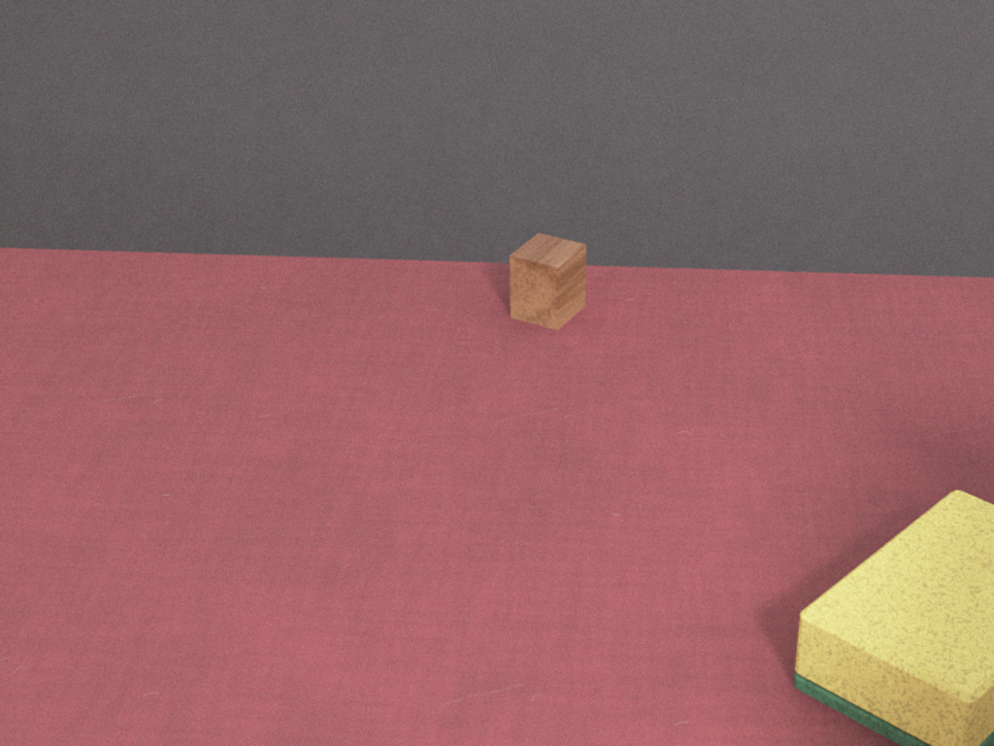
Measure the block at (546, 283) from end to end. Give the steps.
Real span ~ 4.5 cm
Opposite edges: (546, 326), (548, 236)
Span in the image = sqrt((548 - 546)**2 + (326 - 236)**2) = 90 px
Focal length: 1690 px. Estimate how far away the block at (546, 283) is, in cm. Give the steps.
Distance = focal length * real span / span in the image = 1690 * 4.5 / 90 = 84.5 cm
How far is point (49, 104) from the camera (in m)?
1.148
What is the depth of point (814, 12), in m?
1.065
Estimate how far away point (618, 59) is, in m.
1.093
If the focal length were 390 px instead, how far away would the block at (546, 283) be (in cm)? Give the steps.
Distance = focal length * real span / span in the image = 390 * 4.5 / 90 = 19.5 cm
